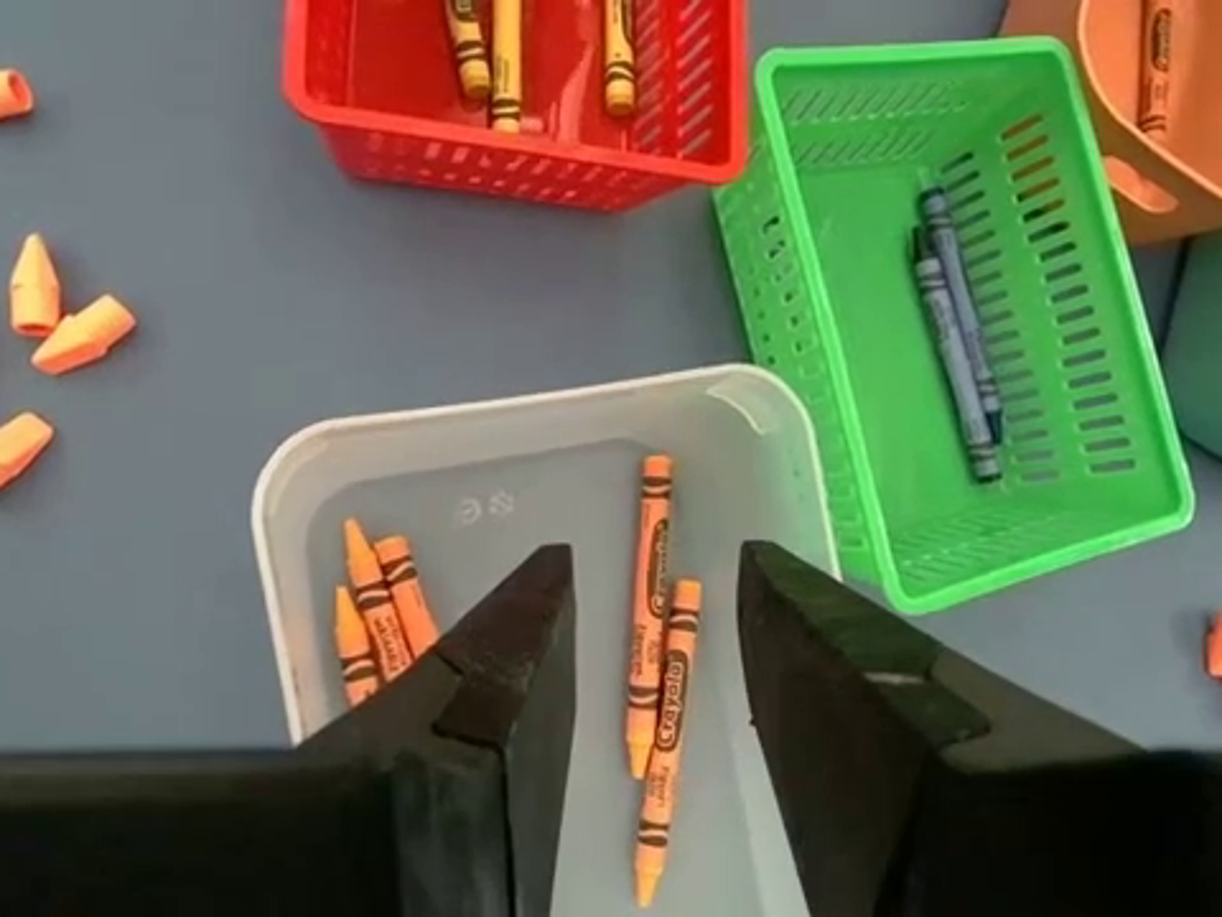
Straight-line distance, the green bin seen at (x=882, y=118) to the red bin seen at (x=367, y=72): 6.2 inches.
Of the orange crayon seen at (x=372, y=602) and the green bin seen at (x=882, y=118), the camera is farther from the green bin.
From the image, the width of the green bin seen at (x=882, y=118) is estimated at 4.5 inches.
